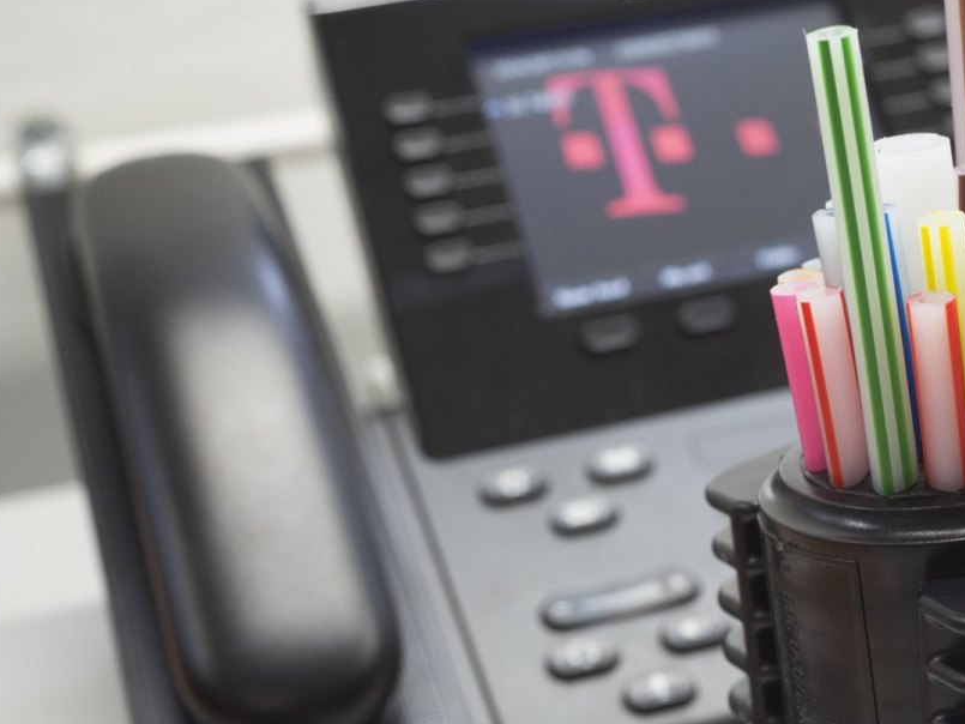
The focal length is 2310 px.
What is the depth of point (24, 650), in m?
0.686
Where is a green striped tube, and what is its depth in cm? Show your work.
Position in the image: (863, 255)
Endpoints: (828, 26), (898, 488)
Span in the image = sqrt((898 - 828)^2 + (488 - 26)^2) = 467 px
Physical span: about 8.1 cm
Distance from the camera = focal length * physical span / span in the image = 2310 * 8.1 / 467 = 40.1 cm
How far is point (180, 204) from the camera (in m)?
0.651
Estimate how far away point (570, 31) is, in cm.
71.6
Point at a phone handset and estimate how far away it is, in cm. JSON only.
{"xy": [235, 458], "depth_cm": 57.2}
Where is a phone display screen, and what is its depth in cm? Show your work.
Position in the image: (658, 151)
Endpoints: (511, 188), (813, 112)
Span in the image = sqrt((813 - 511)^2 + (188 - 112)^2) = 311 px
Physical span: about 9.5 cm
Distance from the camera = focal length * physical span / span in the image = 2310 * 9.5 / 311 = 70.6 cm
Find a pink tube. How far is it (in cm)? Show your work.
Position in the image: (834, 382)
Endpoints: (819, 288), (850, 486)
Span in the image = sqrt((850 - 819)^2 + (486 - 288)^2) = 200 px
Physical span: about 3.6 cm
Distance from the camera = focal length * physical span / span in the image = 2310 * 3.6 / 200 = 41.6 cm
